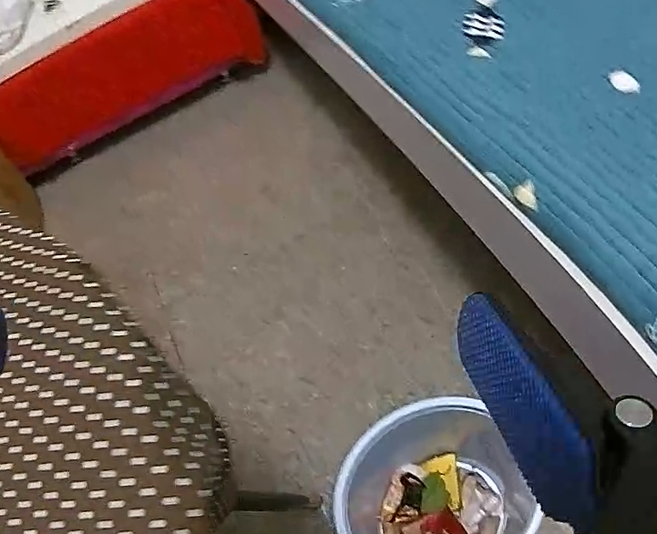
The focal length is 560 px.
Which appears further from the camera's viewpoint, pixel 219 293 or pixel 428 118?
pixel 219 293

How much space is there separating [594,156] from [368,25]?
0.45 meters

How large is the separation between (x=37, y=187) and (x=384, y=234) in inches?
39.73

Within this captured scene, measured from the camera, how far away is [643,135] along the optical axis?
1.976 ft

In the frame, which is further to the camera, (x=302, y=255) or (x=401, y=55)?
(x=302, y=255)

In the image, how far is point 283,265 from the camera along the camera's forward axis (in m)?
1.17

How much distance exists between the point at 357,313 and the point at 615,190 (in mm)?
584

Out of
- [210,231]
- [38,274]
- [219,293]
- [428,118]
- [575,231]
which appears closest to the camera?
[38,274]

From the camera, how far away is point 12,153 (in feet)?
4.32

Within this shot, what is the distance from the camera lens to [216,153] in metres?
1.39

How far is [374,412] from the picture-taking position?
958mm

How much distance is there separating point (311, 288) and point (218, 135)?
554mm

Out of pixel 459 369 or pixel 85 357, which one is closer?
pixel 85 357

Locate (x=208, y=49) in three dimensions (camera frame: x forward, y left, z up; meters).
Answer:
(1.383, 0.314, 0.572)

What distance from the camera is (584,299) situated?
0.57 metres

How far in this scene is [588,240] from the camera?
1.833ft

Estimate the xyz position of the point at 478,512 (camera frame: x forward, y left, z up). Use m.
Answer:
(0.793, -0.240, -0.387)

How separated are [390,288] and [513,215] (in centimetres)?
46.8

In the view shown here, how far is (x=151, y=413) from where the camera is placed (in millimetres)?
256

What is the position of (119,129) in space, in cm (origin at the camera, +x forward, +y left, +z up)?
(152.5, 60.7, 39.1)

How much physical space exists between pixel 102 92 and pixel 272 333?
0.79m

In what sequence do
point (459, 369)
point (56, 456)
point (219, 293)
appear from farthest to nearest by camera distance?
1. point (219, 293)
2. point (459, 369)
3. point (56, 456)

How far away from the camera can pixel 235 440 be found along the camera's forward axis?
97.6 centimetres
